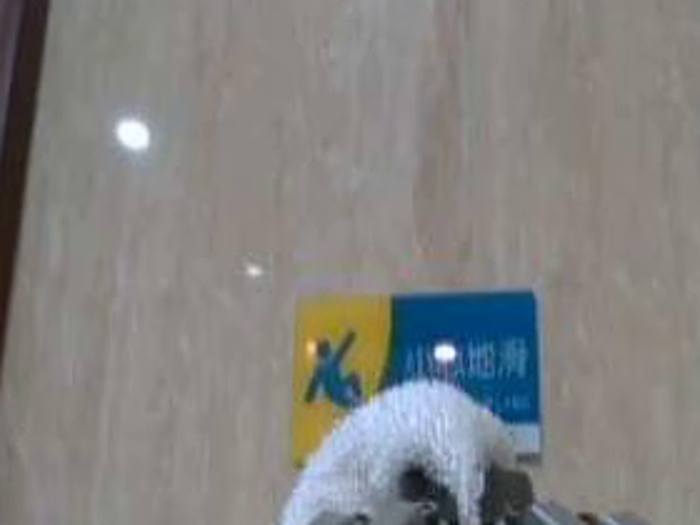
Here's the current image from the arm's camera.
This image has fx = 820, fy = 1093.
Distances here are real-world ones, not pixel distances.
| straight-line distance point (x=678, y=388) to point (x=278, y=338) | 187 mm. |
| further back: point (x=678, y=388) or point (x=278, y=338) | Point (x=278, y=338). |
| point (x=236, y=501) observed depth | 384 mm. |
